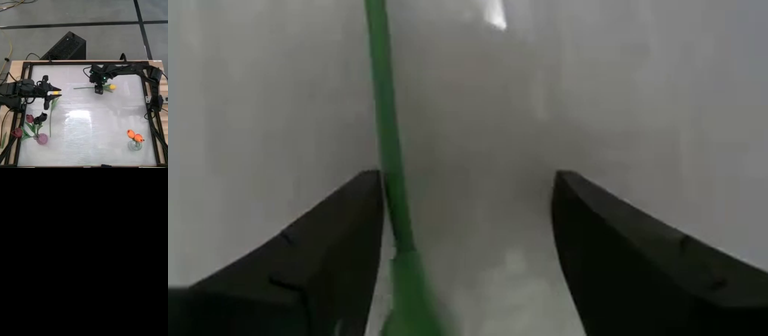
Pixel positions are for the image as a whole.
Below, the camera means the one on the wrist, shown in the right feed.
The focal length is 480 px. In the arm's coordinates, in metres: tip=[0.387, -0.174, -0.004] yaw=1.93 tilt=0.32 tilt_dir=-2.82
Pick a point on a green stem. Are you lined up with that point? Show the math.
Green stem: at (374, 39)
Where the gripper would land: (468, 195)
Error right in the image ~ -0.020 m
Error up in the image ~ 0.034 m
Image right, in the arm's axes = (cos(yaw), sin(yaw)) = (cos(1.93), sin(1.93)) = (-0.352, 0.936)
Image up, in the arm's axes = (-sin(yaw), cos(yaw)) = (-0.936, -0.352)
Move = error right * image right + error up * image up = -0.020 * (-0.352, 0.936) + 0.034 * (-0.936, -0.352) = (-0.025, -0.031) m
New position = tip + move = (0.387, -0.174) + (-0.025, -0.031) = (0.362, -0.205) m
Length of the move = sqrt((-0.025)**2 + (-0.031)**2) = 0.040 m
Lined up (within 0.02 m)? 0.040 >= 0.02, so no
